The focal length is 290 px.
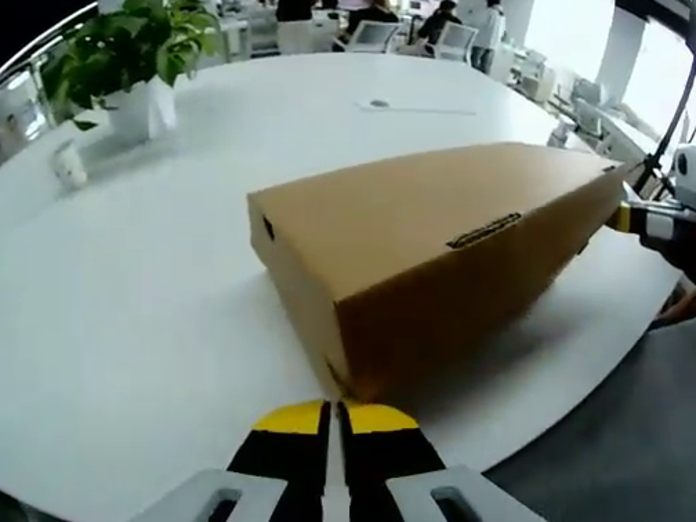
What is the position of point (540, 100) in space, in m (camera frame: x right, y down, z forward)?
(2.904, -2.433, 3.188)

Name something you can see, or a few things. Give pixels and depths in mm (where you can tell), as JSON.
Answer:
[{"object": "brown cardboard shoe box", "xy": [438, 253]}, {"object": "potted plant", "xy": [134, 60], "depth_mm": 290}, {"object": "small white cup", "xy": [69, 163]}, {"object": "round white table", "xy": [120, 343], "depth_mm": 205}]

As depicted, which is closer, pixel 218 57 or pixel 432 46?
pixel 218 57

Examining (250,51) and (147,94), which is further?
(250,51)

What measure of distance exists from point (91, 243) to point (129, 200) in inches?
3.37

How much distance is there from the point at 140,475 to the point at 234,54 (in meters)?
3.516

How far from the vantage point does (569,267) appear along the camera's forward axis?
303 millimetres

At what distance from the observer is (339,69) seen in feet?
2.374

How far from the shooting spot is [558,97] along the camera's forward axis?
9.669 ft

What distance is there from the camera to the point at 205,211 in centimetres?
31.6

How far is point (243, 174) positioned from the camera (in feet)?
1.196

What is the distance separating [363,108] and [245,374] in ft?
1.699

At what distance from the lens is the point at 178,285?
0.825 feet

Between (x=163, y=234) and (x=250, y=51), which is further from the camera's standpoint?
(x=250, y=51)

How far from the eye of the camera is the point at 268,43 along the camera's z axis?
2315 millimetres

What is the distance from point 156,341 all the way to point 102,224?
227 millimetres

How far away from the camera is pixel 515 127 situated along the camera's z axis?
57.7 centimetres

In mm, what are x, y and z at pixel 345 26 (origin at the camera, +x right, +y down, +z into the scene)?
(5, -2104, 2006)
